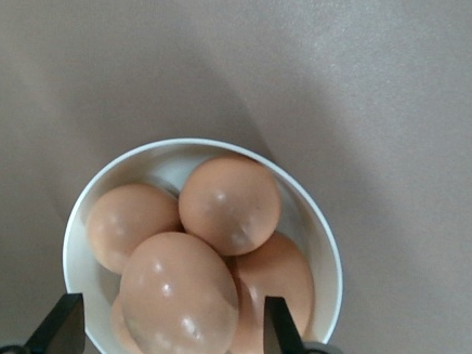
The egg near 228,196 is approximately four centimetres in width.
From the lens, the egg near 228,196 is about sixteen centimetres away.
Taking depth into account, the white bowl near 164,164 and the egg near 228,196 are four centimetres apart.
